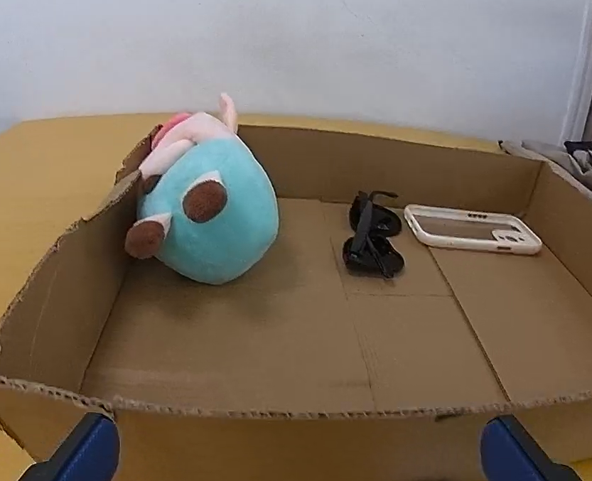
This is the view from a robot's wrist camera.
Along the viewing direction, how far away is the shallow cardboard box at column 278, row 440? 0.134 metres or so.
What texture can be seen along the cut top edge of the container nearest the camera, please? Rough, corrugated ridges
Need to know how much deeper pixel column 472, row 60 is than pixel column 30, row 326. Approximately 0.702 metres.
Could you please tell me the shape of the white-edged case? It is a rectangle with rounded corners.
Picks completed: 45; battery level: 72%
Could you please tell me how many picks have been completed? 45 picks have been completed.
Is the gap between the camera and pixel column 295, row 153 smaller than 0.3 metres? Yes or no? No.
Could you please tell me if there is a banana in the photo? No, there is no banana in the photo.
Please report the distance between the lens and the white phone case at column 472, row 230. I'd estimate 0.435 metres.
